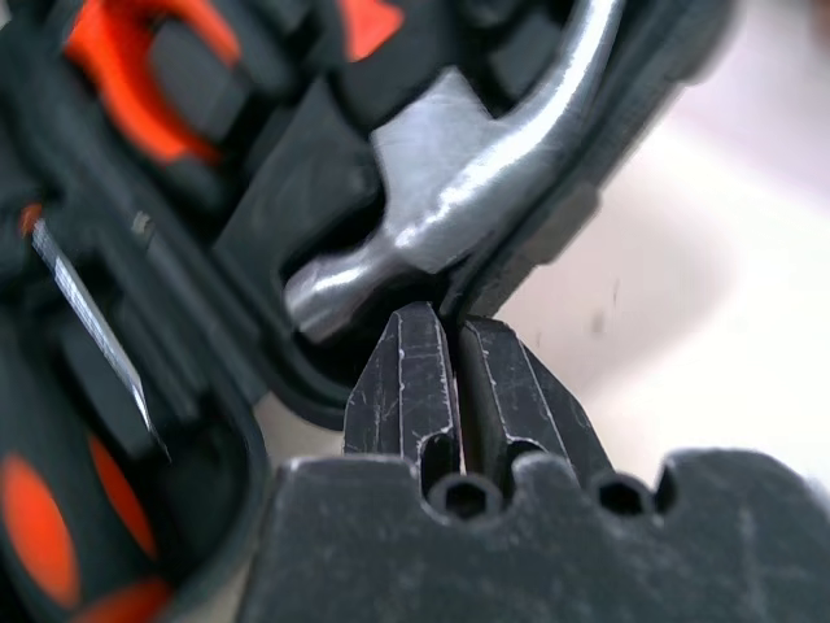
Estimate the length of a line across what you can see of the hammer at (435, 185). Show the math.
True span ≈ 8.5 cm
Endpoints: (289, 315), (619, 24)
Span in pixels = √((619 - 289)² + (315 - 24)²) = 440 px
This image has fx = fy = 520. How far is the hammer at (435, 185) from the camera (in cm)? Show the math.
Depth = focal length · true span / span in pixels = 520 · 8.5 / 440 = 10.0 cm
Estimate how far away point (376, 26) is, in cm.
10.9
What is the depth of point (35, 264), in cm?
14.6
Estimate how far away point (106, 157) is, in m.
0.149
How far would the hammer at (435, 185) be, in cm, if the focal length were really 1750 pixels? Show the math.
Depth = focal length · true span / span in pixels = 1750 · 8.5 / 440 = 33.8 cm
